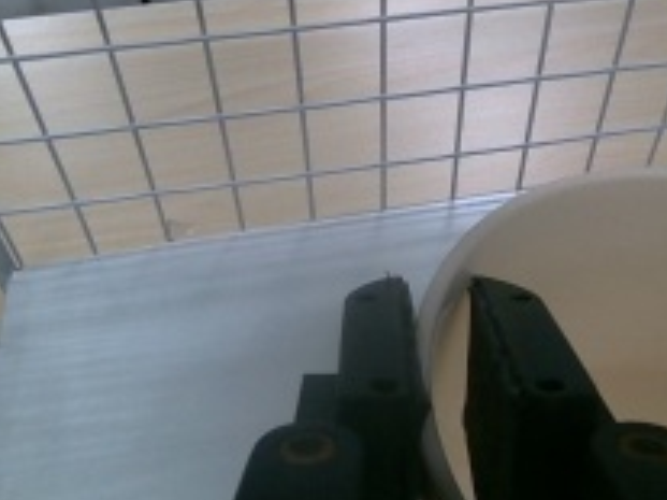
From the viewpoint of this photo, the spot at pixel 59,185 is 29.1 centimetres away.
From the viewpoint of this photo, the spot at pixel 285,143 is 30.5 centimetres away.
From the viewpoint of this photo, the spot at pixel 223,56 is 36.0 centimetres away.
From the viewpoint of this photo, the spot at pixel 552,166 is 27.9 centimetres away.
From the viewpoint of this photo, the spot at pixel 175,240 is 24.5 centimetres away.
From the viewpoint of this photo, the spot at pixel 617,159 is 28.1 centimetres away.
